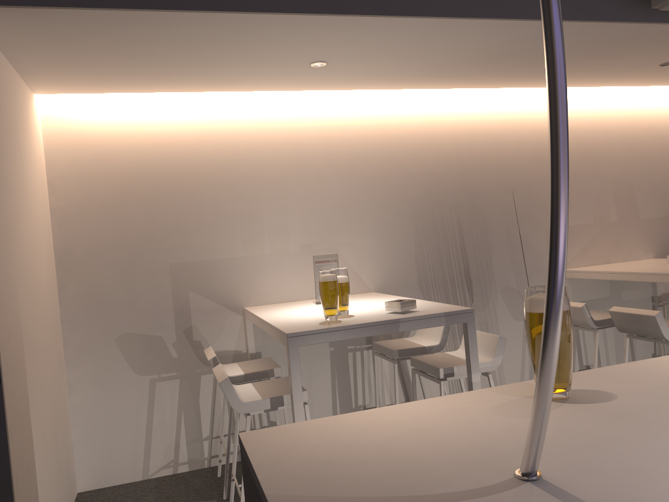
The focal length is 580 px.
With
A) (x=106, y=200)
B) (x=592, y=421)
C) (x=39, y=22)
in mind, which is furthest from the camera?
(x=106, y=200)

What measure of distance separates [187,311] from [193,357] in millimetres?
323

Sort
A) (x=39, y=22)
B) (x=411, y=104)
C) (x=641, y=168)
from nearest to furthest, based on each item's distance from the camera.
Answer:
(x=39, y=22) < (x=411, y=104) < (x=641, y=168)

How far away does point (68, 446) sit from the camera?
369 cm

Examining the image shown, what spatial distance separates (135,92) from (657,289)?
182 inches

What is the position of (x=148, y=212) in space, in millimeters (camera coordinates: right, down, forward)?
(-1280, -268, 3990)

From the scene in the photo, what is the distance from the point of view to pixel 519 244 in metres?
4.83

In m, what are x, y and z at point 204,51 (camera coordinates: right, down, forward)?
(-0.71, -1.09, 3.18)

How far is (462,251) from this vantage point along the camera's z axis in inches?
184

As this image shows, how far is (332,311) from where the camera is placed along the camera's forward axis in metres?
3.00

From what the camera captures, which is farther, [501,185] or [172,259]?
[501,185]

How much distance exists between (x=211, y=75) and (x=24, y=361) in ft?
6.42

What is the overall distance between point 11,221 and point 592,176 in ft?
14.6

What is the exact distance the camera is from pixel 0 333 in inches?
95.6

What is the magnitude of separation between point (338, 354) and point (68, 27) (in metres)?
2.78

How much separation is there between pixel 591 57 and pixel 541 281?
71.7 inches

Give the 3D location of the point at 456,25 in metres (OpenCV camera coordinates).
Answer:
(0.66, -1.22, 3.13)

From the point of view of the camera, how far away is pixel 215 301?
411cm

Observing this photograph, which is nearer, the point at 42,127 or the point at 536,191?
the point at 42,127

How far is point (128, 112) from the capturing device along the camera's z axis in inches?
156

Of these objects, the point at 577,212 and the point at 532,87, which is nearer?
the point at 532,87

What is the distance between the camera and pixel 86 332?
3868mm

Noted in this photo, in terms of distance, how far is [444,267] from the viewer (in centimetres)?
463
